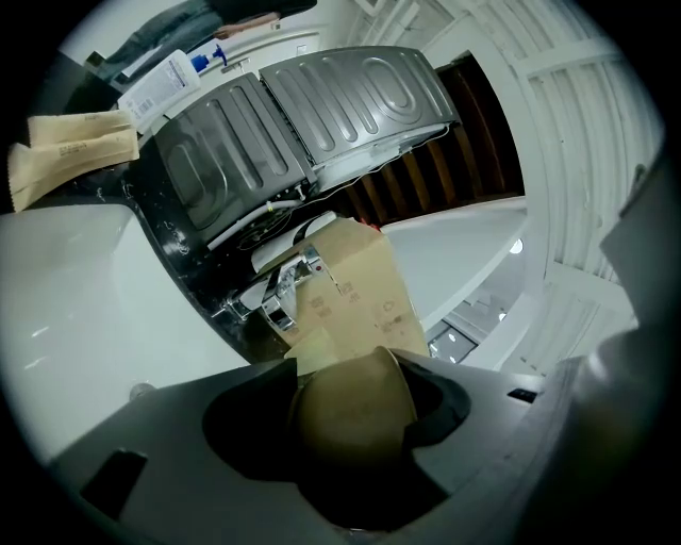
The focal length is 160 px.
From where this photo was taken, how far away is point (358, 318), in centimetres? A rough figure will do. 39
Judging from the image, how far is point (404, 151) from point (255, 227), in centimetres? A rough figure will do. 108
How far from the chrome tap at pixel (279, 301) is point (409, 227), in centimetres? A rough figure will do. 203
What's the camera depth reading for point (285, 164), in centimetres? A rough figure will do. 45
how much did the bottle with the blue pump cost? Can't tell what it cost, there's no way to see that from the photo.
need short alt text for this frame Wrist-cam view of a sink area beside grey metal panels
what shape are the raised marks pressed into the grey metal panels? mostly long rounded bars
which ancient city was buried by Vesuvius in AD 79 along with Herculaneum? Pompeii
